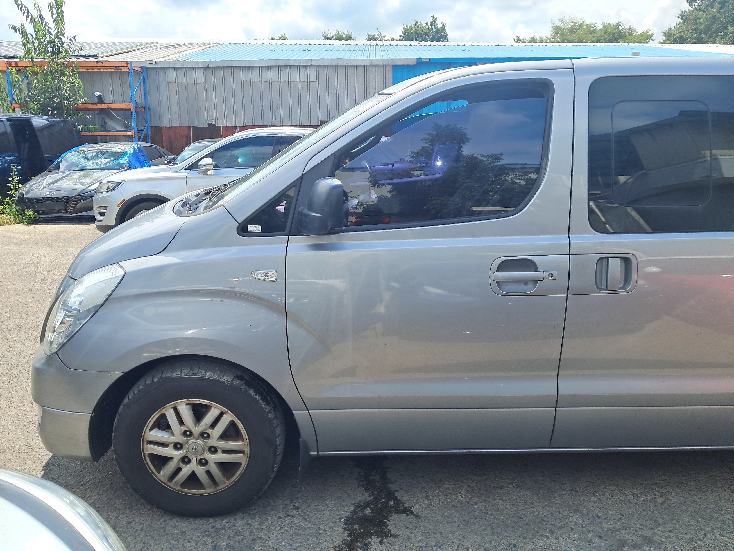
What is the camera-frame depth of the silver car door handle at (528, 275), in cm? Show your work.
Opposite edges: (492, 277), (556, 275)
Real size parallel to the image plane ~ 23.9 cm
Size in the image = sqrt((556 - 492)**2 + (277 - 275)**2) = 64 px
Focal length ~ 570 px
Depth = focal length * real size / size in the image = 570 * 23.9 / 64 = 212.9 cm
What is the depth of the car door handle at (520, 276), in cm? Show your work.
Opposite edges: (492, 277), (556, 275)
Real size parallel to the image plane ~ 23.9 cm
Size in the image = sqrt((556 - 492)**2 + (277 - 275)**2) = 64 px
Depth = focal length * real size / size in the image = 570 * 23.9 / 64 = 212.9 cm
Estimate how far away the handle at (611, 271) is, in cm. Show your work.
Opposite edges: (595, 273), (632, 273)
Real size parallel to the image plane ~ 13.8 cm
Size in the image = 632 - 595 = 37 px
Depth = focal length * real size / size in the image = 570 * 13.8 / 37 = 212.6 cm
